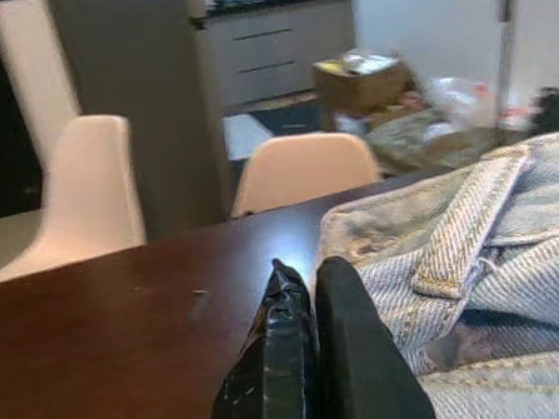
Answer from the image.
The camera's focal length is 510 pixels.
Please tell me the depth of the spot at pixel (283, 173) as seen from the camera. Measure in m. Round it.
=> 0.89 m
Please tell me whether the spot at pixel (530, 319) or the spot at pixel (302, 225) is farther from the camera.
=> The spot at pixel (302, 225)
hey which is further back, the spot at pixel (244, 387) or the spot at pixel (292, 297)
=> The spot at pixel (292, 297)
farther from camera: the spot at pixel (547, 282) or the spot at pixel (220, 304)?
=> The spot at pixel (220, 304)
